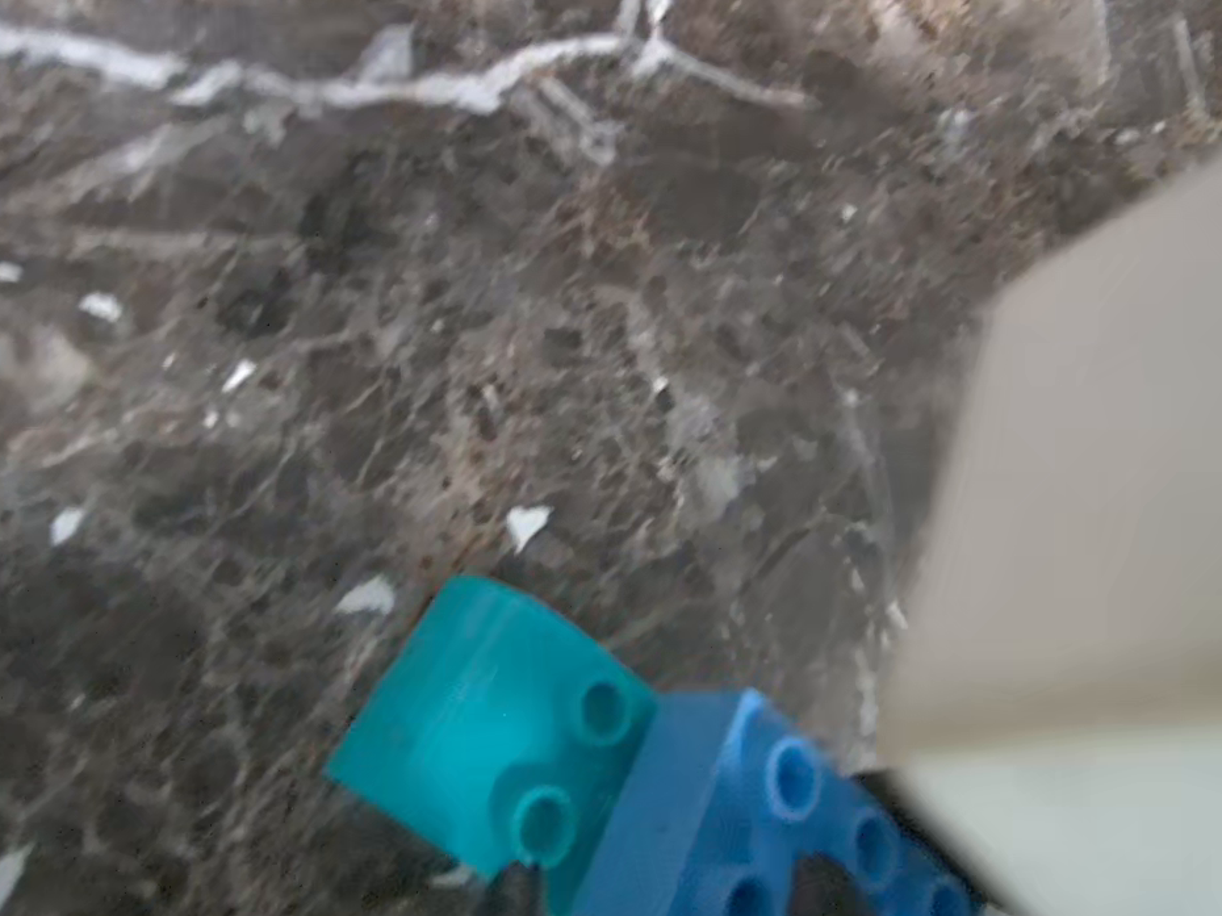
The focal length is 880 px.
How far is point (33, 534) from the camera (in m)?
0.116
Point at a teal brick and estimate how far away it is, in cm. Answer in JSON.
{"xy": [488, 749], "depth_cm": 11.9}
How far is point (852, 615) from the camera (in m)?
0.182
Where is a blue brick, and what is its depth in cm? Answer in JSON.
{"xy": [733, 803], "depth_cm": 10.9}
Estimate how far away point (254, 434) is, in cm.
13.3
